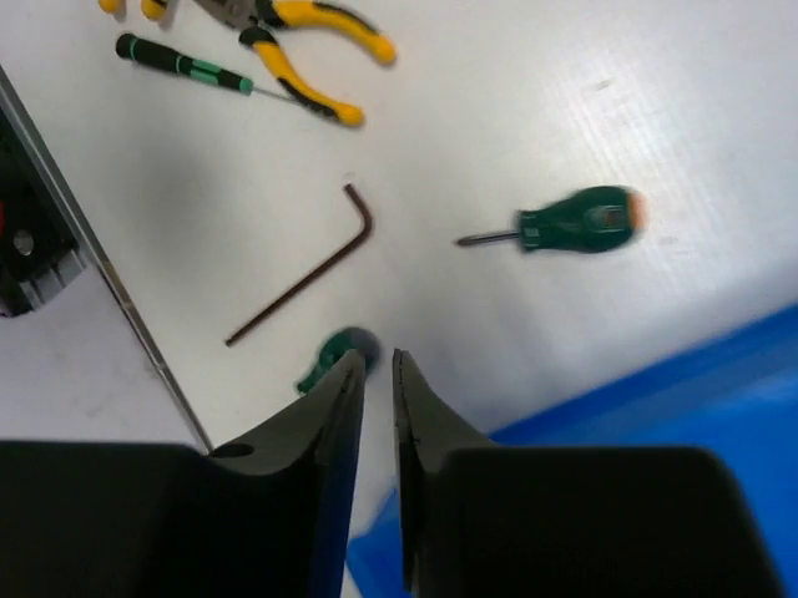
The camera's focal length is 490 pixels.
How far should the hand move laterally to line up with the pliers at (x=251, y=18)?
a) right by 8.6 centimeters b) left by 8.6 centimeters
b) left by 8.6 centimeters
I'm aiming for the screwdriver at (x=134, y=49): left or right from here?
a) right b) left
b) left
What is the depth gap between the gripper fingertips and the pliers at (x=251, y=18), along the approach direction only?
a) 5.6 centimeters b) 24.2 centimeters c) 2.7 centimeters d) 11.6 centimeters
b) 24.2 centimeters
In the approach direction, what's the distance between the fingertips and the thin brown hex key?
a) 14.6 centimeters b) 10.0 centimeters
a) 14.6 centimeters
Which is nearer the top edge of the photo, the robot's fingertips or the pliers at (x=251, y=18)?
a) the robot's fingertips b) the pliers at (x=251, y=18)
b) the pliers at (x=251, y=18)
